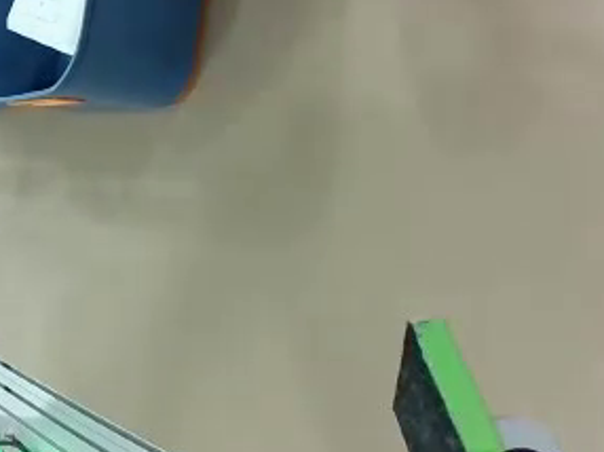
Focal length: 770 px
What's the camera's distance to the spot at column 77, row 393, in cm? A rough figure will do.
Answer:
Close to 57 centimetres.
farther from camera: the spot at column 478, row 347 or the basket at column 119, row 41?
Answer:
The basket at column 119, row 41.
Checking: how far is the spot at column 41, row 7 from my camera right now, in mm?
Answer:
Around 508 millimetres.
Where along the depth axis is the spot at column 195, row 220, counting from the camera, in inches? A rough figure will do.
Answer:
Depth: 20 inches.
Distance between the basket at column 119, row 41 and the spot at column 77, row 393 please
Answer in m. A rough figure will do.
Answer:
I'd say 0.28 metres.
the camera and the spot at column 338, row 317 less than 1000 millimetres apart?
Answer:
yep
